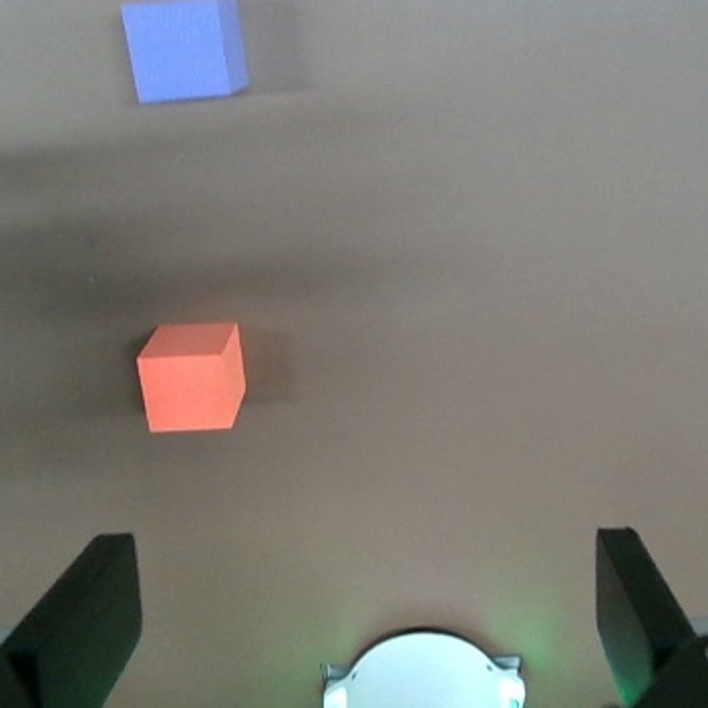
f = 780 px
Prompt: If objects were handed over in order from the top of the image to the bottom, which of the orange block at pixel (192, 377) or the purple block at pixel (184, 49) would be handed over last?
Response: the orange block

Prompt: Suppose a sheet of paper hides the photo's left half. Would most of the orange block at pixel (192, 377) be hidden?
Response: yes

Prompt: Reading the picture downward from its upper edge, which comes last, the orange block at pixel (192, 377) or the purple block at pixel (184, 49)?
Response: the orange block

